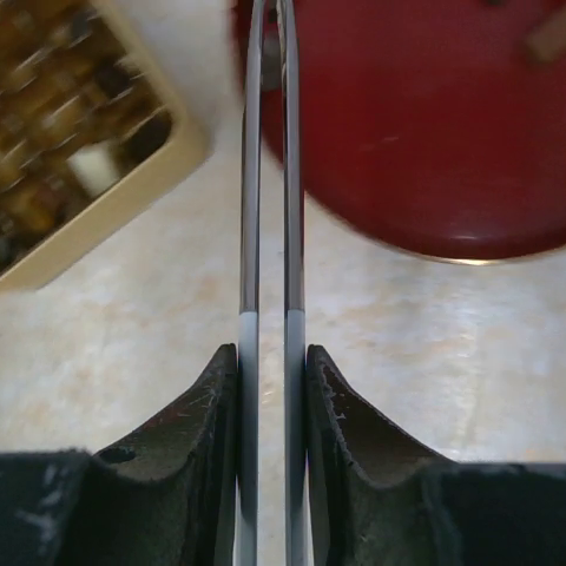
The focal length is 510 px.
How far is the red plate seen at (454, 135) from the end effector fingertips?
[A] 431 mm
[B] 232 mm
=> B
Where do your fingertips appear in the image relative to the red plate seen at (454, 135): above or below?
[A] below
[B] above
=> A
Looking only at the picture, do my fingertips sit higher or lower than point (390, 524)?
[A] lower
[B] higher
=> B
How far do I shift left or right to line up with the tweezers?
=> left: 6 mm
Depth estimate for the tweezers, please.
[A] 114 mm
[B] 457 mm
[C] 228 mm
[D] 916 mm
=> A
